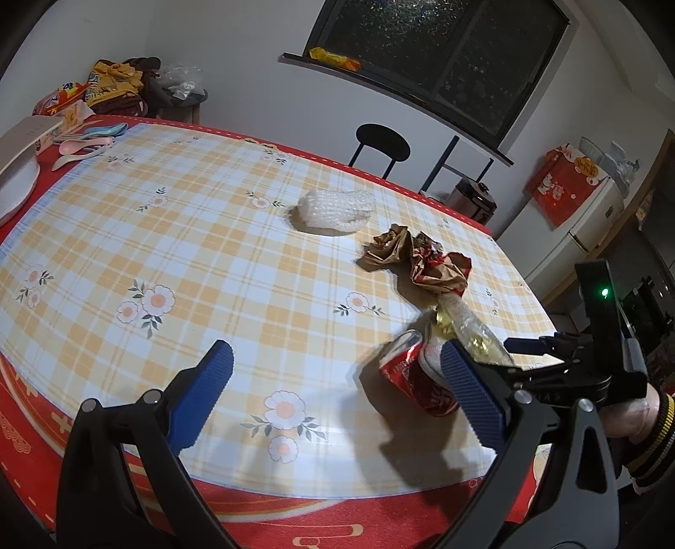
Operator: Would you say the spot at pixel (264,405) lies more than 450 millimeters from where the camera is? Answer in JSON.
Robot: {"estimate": false}
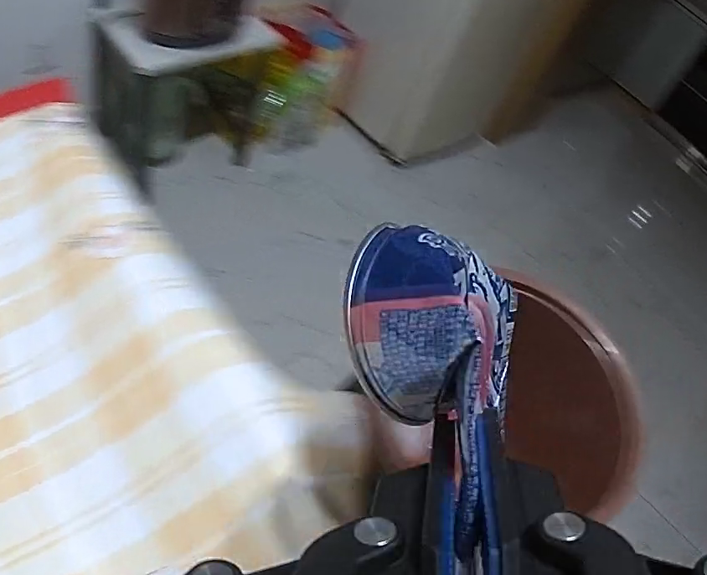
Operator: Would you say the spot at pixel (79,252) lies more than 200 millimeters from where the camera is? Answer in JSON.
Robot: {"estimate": true}
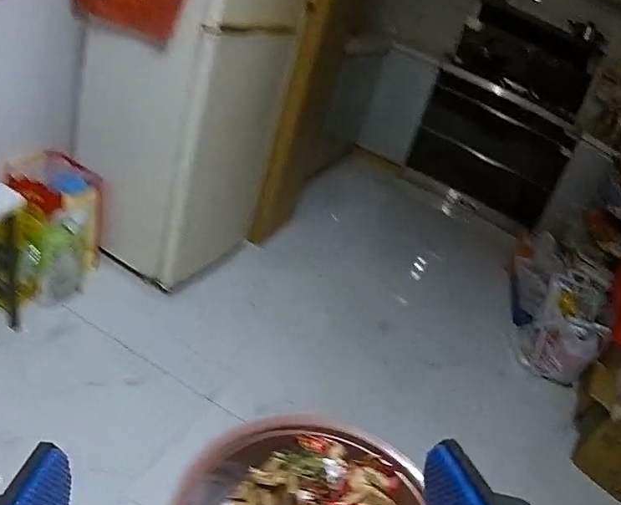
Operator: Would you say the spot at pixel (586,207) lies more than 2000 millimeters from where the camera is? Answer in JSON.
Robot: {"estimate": true}
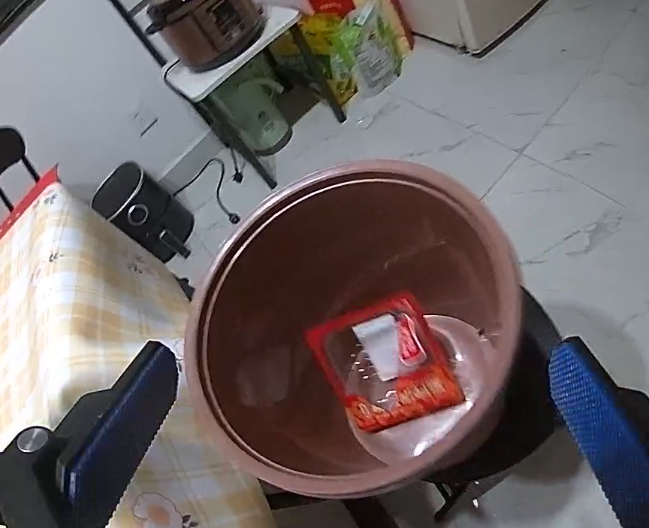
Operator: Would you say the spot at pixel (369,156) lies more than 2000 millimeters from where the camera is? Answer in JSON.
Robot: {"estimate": false}
